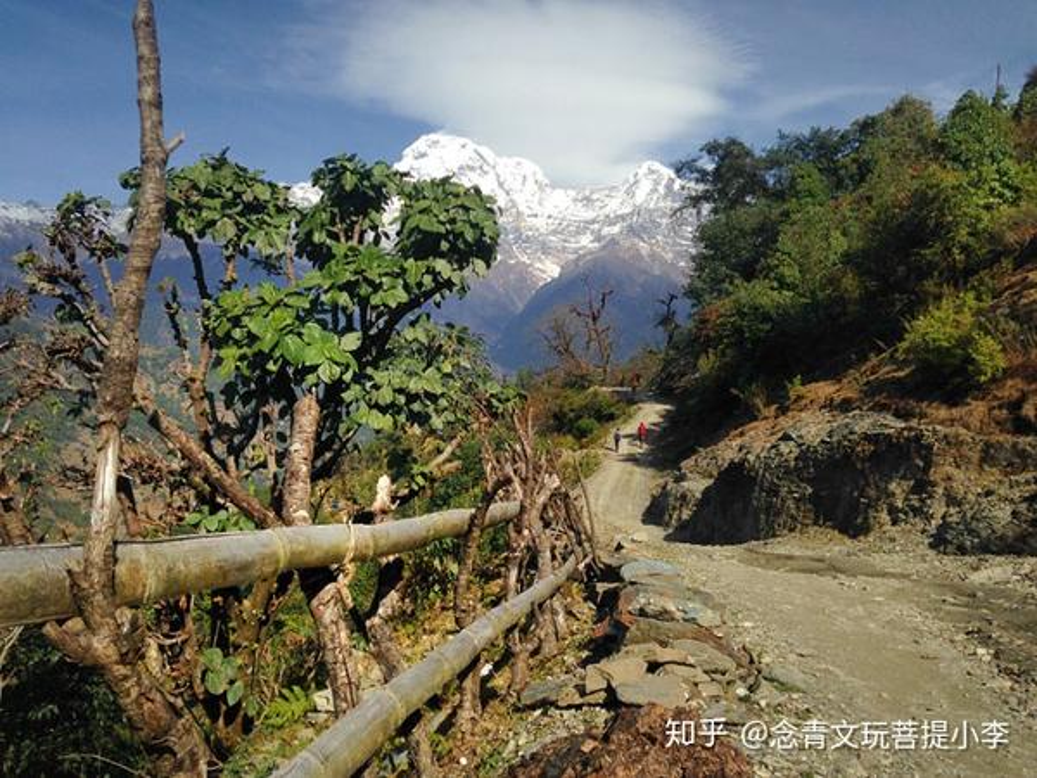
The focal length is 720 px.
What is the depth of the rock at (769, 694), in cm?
618.4
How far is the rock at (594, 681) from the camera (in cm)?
615.6
